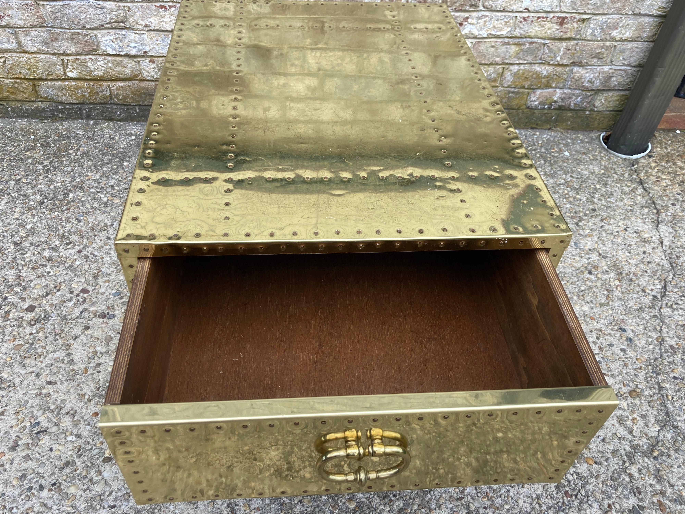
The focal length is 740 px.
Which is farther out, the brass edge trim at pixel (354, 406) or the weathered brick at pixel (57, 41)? The weathered brick
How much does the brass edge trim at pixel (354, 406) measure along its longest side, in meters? 0.545 meters
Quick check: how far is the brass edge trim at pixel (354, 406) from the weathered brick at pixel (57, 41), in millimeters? 1443 millimeters
